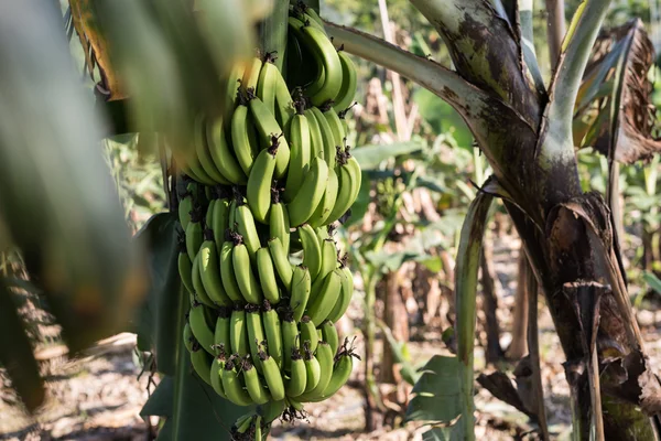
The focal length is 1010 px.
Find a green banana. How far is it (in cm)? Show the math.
Position in the image: (298, 154)
Opposite edges: (291, 200), (302, 114)
Span in pixels = √((302 − 291)² + (200 − 114)²) = 87 px
Actual span ≈ 16.0 cm
Distance from the camera = focal length × actual span / span in pixels = 1010 × 16.0 / 87 = 185.7 cm
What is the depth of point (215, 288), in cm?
187.0
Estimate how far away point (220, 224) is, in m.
1.874
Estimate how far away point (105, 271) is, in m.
1.240
